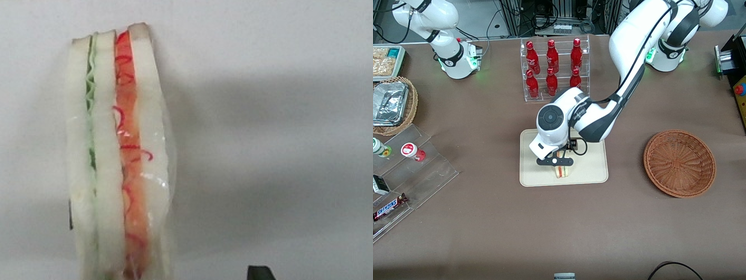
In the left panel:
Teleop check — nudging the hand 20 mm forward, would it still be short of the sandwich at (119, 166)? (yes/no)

Yes.

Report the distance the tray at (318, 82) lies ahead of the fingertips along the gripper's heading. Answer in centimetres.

Along where the gripper points, the separation between its tips and the tray at (318, 82) is 11.3 cm.

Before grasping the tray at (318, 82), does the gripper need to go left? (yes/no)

No.

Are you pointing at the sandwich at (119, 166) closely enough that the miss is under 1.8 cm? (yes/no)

No.

